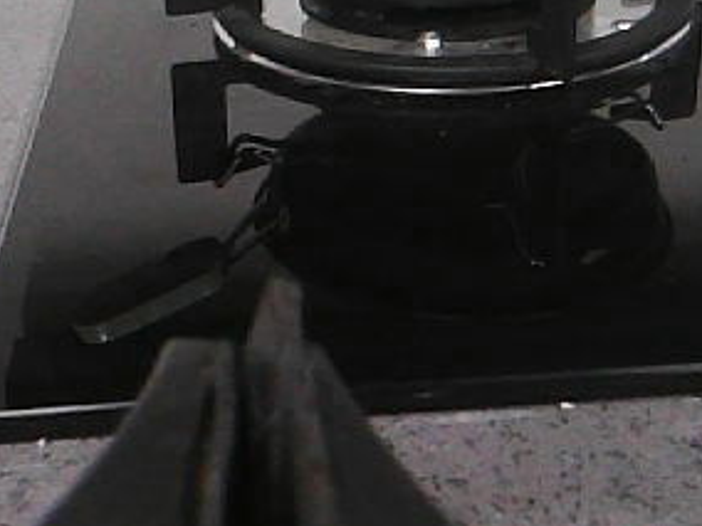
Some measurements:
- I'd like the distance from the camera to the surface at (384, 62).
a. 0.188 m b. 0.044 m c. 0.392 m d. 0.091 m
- c. 0.392 m
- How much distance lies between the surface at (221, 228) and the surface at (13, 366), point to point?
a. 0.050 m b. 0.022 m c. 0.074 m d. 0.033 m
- c. 0.074 m
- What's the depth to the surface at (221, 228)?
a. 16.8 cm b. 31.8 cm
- b. 31.8 cm
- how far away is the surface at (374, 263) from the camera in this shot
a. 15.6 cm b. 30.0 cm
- b. 30.0 cm
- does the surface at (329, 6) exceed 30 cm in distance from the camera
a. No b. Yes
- b. Yes
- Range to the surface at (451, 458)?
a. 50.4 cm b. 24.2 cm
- b. 24.2 cm
